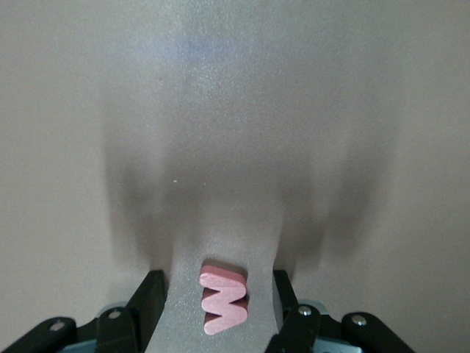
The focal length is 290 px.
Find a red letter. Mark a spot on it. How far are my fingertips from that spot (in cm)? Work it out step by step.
Where the fingertips would meet: at (217, 281), depth ≈ 16.4 cm
Red letter: at (222, 298), depth ≈ 14.7 cm
Ahead = object depth - fingertip depth = 14.7 - 16.4 = -1.7 cm
Right of the fingertips ≈ 0.4 cm
Down from the fingertips ≈ 0.3 cm
Straight-line distance = sqrt(ahead^2 + right^2 + down^2) = sqrt((-1.7)^2 + 0.4^2 + 0.3^2) = 1.8 cm
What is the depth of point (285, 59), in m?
0.134
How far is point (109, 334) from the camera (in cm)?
9.6
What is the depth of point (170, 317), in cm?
15.8
